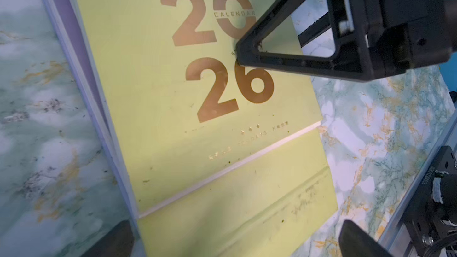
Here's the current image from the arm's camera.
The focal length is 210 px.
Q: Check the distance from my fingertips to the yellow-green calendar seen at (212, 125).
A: The yellow-green calendar seen at (212, 125) sits 0.057m from the gripper's fingertips.
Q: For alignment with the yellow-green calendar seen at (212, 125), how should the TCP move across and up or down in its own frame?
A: To center the yellow-green calendar seen at (212, 125) on the tool axis, the gripper moves 0.012m left and 0.022m up.
